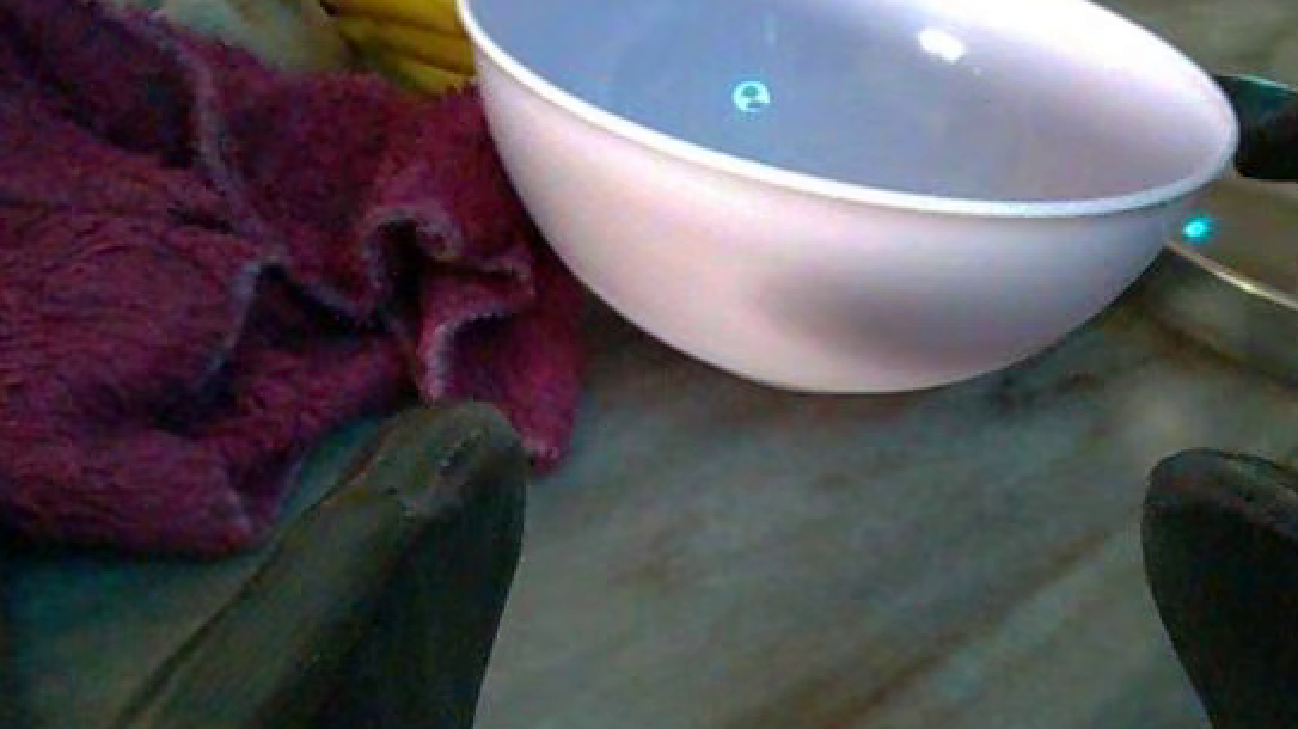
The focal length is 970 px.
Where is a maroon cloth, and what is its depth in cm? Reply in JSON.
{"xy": [252, 254], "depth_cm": 14.6}
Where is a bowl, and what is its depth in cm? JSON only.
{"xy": [842, 158], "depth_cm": 23.1}
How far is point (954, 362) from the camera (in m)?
0.161
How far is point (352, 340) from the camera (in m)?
0.163
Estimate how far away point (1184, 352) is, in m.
0.220
